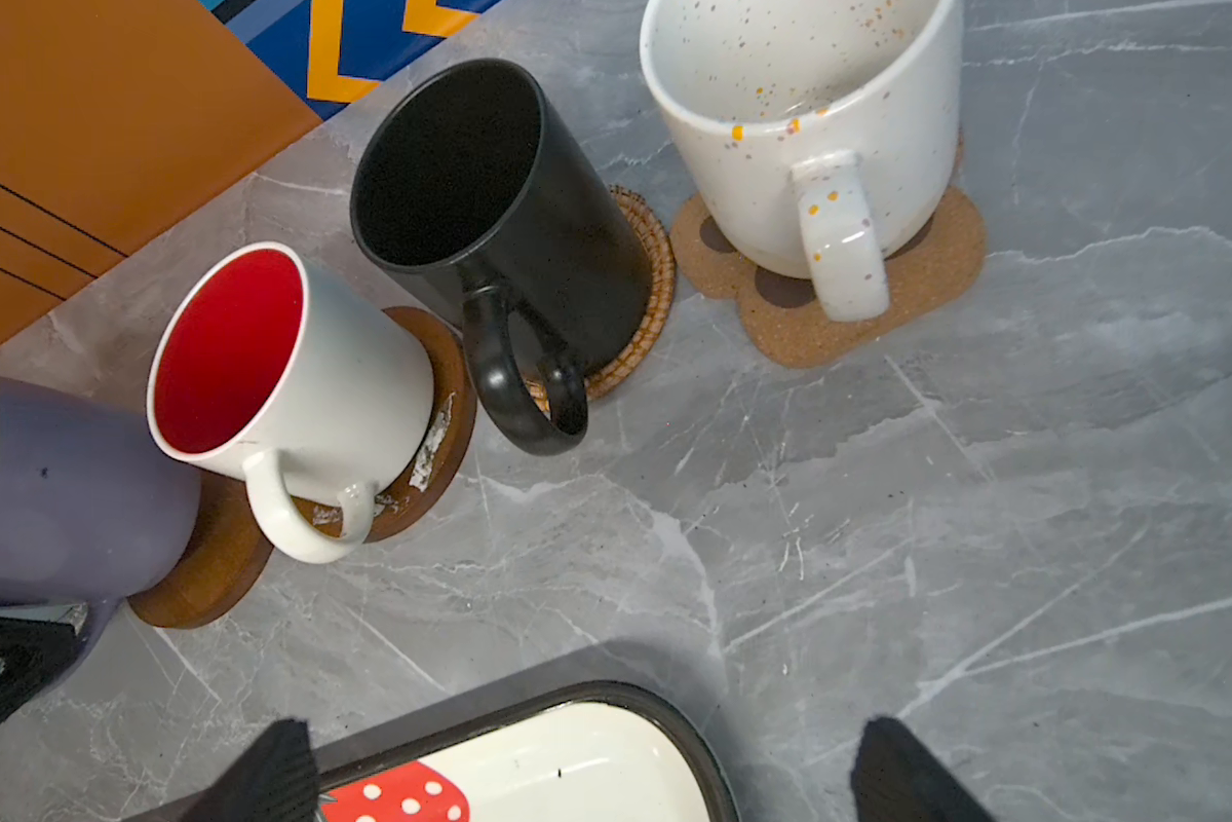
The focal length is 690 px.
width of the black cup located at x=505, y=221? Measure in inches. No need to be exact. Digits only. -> 3
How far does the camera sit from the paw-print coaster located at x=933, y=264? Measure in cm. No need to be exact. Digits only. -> 25
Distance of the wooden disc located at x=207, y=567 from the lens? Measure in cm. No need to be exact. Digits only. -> 34
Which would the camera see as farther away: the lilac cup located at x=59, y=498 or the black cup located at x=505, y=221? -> lilac cup
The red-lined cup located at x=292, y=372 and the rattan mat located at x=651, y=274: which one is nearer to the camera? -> red-lined cup
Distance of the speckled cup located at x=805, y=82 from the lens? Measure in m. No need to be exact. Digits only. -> 0.27
